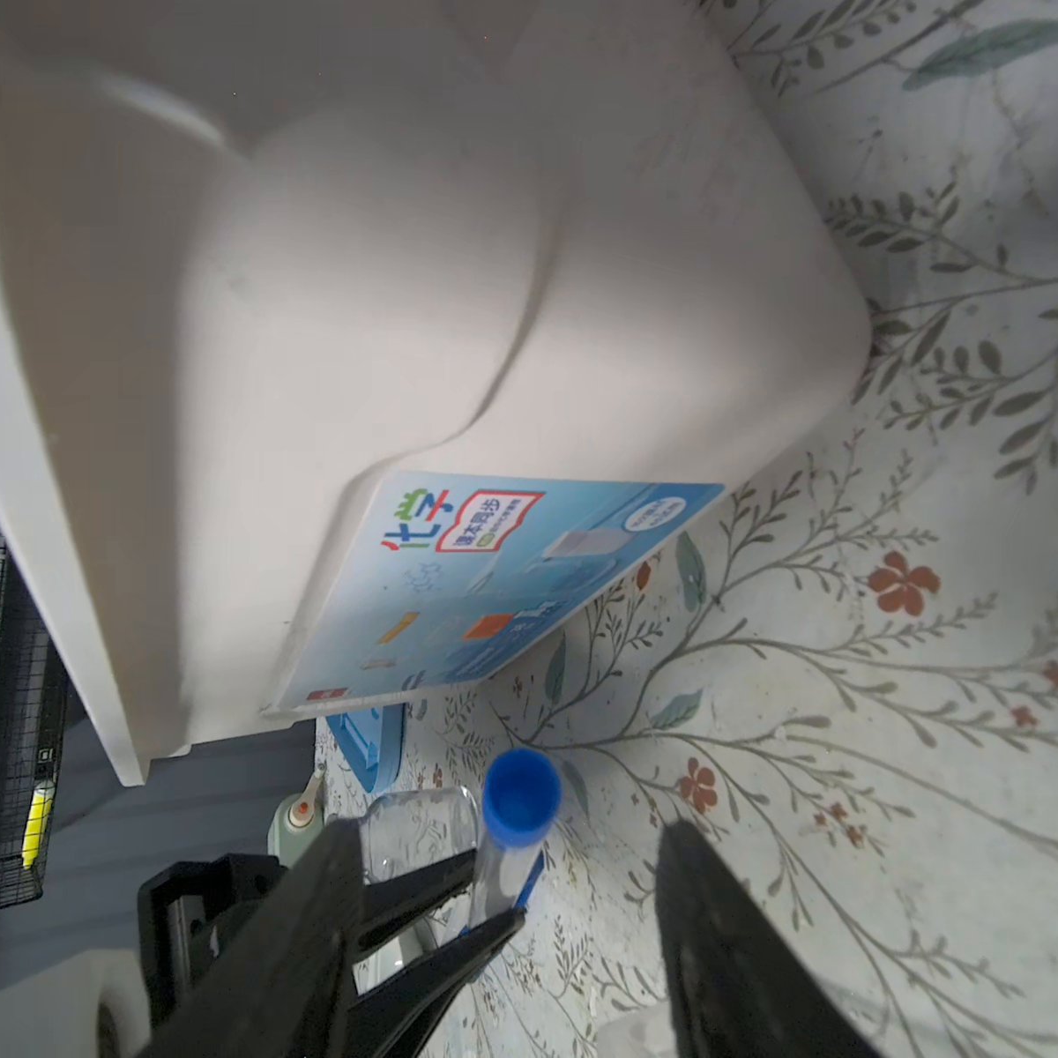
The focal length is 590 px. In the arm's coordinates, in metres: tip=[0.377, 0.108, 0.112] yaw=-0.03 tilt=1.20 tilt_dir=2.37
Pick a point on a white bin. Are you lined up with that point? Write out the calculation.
White bin: pixel (326, 258)
Going straight down, the gripper lands at: (878, 786)
Error right in the image ≈ 0.022 m (measured in the arm's xy plane; from this camera angle, the point appears left of the landing spot)
Error up in the image ≈ 0.074 m
Image right, in the arm's axes = (cos(yaw), sin(yaw)) = (cos(-0.03), sin(-0.03)) = (1.000, -0.030)
Image up, in the arm's axes = (-sin(yaw), cos(yaw)) = (0.030, 1.000)
Move = error right * image right + error up * image up = 0.022 * (1.000, -0.030) + 0.074 * (0.030, 1.000) = (0.024, 0.073) m
Target = tip + move = (0.377, 0.108) + (0.024, 0.073) = (0.401, 0.181) m
Length of the move = sqrt(0.024^2 + 0.073^2) = 0.077 m
Lined up (within 0.02 m)? 0.077 >= 0.02, so no
